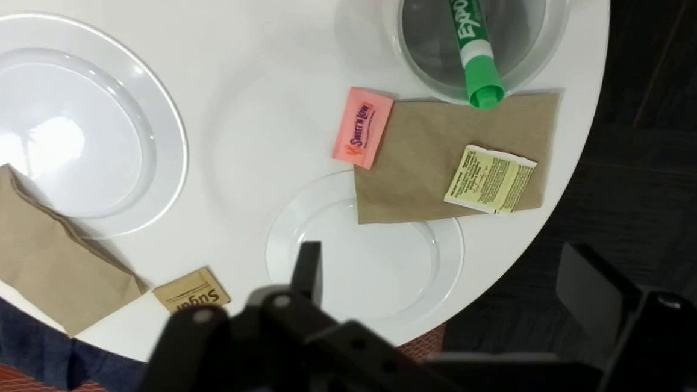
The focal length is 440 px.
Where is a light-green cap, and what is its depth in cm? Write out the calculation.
Position in the image: (482, 78)
Opposite edges: (467, 88), (498, 77)
Size in the image = sqrt((498 - 467)^2 + (88 - 77)^2) = 33 px
Physical size ≈ 1.6 cm
Depth = focal length * physical size / size in the image = 440 * 1.6 / 33 = 21.3 cm
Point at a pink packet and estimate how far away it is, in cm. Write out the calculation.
Position in the image: (367, 106)
Opposite edges: (350, 162), (372, 93)
Size in the image = sqrt((372 - 350)^2 + (162 - 93)^2) = 72 px
Physical size ≈ 5.9 cm
Depth = focal length * physical size / size in the image = 440 * 5.9 / 72 = 36.1 cm
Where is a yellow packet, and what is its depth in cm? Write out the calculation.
Position in the image: (493, 174)
Opposite edges: (456, 172), (524, 189)
Size in the image = sqrt((524 - 456)^2 + (189 - 172)^2) = 70 px
Physical size ≈ 6.3 cm
Depth = focal length * physical size / size in the image = 440 * 6.3 / 70 = 39.6 cm
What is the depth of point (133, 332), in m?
0.456
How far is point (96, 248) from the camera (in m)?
0.407
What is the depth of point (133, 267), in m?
0.417
